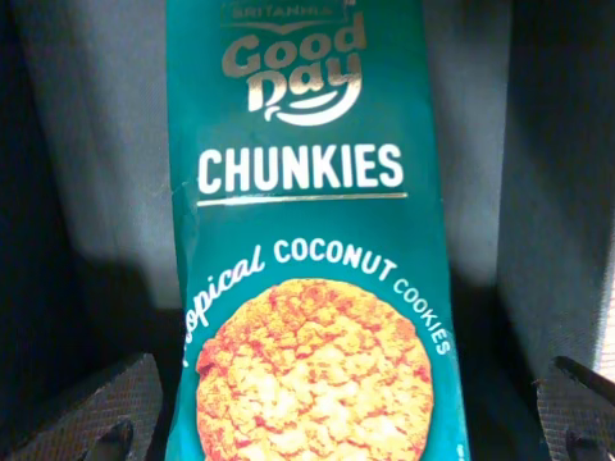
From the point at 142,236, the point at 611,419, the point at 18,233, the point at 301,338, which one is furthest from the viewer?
the point at 142,236

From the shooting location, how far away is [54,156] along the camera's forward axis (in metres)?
0.176

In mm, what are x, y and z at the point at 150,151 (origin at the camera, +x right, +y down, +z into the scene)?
(-64, -33, 178)

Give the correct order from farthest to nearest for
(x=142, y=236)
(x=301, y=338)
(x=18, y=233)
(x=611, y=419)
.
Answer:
(x=142, y=236)
(x=18, y=233)
(x=301, y=338)
(x=611, y=419)

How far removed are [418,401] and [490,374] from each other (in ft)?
0.375

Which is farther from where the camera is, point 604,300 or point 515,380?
point 515,380

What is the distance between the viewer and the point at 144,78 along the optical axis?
17.0cm

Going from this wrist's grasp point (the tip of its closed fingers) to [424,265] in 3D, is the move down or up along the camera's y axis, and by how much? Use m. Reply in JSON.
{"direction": "up", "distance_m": 0.025}

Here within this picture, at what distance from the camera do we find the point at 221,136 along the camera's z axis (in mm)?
109

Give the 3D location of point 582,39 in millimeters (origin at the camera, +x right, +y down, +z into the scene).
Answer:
(81, -56, 114)

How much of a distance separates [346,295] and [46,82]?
0.481 feet

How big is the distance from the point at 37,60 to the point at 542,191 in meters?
0.194

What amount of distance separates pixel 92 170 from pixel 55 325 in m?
0.064

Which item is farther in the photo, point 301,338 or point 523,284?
point 523,284

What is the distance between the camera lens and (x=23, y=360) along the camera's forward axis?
15.4 centimetres

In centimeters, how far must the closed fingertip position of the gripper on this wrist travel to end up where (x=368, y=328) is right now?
1.3

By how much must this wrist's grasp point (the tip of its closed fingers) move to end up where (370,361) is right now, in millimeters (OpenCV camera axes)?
(7, -2, 4)

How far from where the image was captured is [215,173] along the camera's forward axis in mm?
107

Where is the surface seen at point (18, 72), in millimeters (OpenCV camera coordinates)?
(-105, -58, 161)

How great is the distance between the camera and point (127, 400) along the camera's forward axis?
8.7 cm

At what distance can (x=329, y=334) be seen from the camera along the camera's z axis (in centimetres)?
10.0

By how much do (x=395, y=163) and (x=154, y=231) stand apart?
0.122 metres

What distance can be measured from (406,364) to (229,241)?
2.07 inches

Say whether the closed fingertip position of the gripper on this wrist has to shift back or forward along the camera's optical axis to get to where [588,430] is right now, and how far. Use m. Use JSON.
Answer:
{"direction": "back", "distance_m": 0.023}

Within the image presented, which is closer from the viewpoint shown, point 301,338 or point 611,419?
point 611,419

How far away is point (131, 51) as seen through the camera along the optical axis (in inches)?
6.60

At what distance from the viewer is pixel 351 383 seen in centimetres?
9.8
